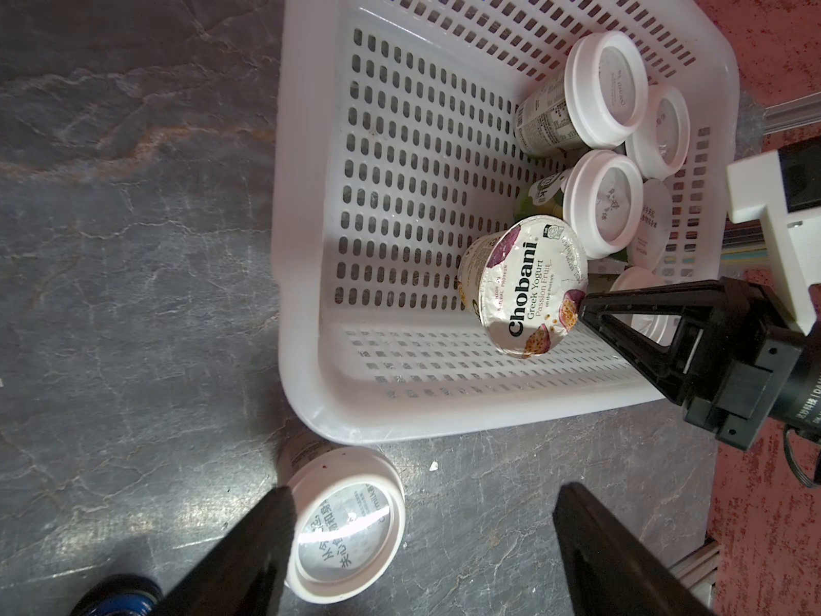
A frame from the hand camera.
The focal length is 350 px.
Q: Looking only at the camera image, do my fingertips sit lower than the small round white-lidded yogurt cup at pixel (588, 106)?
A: yes
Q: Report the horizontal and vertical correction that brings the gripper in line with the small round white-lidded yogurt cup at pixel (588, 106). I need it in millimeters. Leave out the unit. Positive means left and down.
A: [-109, -95]
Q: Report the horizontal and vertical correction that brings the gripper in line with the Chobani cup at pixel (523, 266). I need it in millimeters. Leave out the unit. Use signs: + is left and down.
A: [-67, -3]
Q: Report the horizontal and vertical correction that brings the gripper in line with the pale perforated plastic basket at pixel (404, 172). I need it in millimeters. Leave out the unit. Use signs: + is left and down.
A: [16, -56]
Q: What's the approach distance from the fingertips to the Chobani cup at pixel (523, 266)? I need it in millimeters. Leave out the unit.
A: 162
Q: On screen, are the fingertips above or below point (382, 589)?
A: above
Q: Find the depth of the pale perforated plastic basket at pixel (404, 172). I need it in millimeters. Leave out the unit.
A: 250
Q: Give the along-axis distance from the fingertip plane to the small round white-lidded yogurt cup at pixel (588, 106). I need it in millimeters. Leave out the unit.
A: 201
